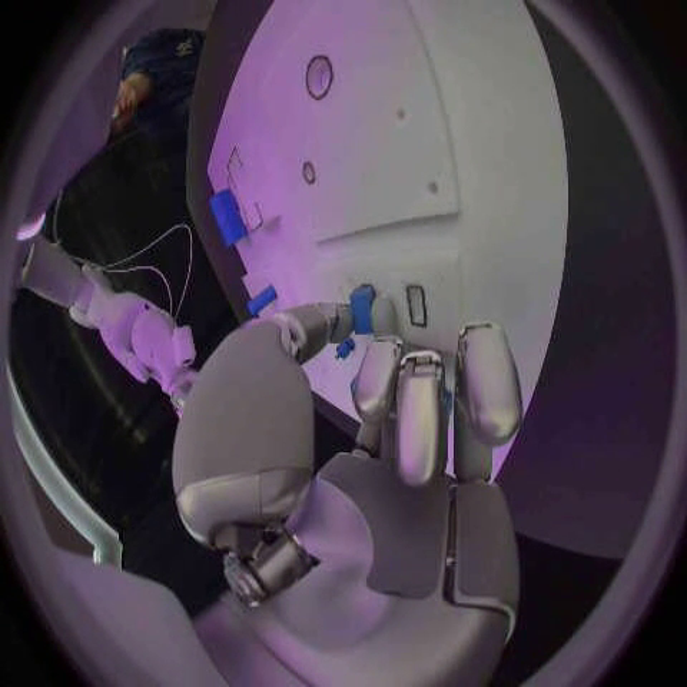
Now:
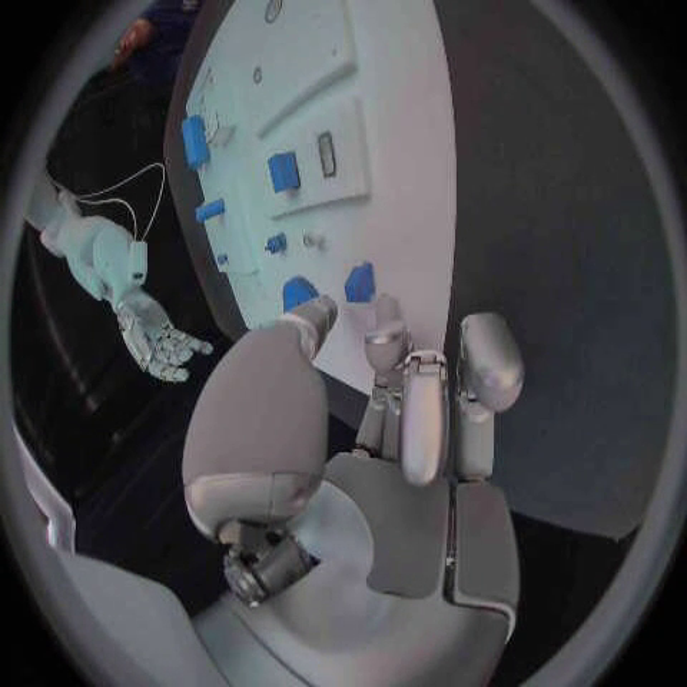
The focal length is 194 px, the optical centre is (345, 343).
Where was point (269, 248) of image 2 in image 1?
[341, 355]
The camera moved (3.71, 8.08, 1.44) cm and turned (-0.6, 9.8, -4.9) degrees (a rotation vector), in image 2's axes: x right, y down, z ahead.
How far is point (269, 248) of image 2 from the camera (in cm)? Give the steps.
Same point in image 1: (341, 355)
Lens distortion: too large to triangulate
Depth ≈ 17.4 cm
